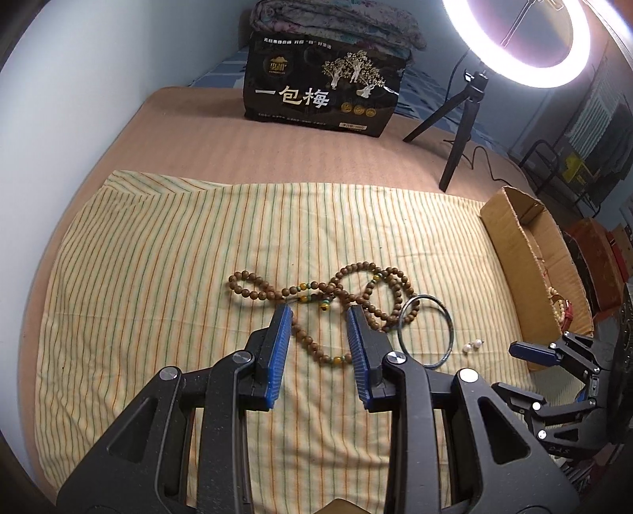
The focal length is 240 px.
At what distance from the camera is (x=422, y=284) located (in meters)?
0.23

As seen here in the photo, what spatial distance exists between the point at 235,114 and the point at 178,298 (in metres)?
0.31

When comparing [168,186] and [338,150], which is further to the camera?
[338,150]

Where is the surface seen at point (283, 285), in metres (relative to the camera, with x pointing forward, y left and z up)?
(0.200, 0.028, -0.030)

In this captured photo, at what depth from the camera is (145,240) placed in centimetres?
18.8

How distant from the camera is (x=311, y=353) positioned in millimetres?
174

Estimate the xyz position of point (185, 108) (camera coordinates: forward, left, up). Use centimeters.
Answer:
(32.7, 22.9, 24.5)

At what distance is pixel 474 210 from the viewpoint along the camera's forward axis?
32.2 cm

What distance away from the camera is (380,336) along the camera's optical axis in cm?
9.2

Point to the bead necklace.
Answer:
[331,288]

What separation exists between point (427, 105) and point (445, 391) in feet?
2.71

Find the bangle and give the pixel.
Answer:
(425,330)

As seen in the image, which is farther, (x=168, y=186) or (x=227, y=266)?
(x=168, y=186)

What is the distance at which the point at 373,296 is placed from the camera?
210 mm

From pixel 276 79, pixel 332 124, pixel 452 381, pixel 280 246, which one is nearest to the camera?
pixel 452 381

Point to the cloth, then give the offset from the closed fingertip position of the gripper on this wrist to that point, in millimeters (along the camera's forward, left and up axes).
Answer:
[158,257], offset (54, 141, 28)

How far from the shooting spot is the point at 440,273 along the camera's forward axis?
239 mm

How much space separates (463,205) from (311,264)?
0.862 feet

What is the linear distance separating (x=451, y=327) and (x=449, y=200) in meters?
0.20

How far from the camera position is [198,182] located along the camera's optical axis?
0.24 meters
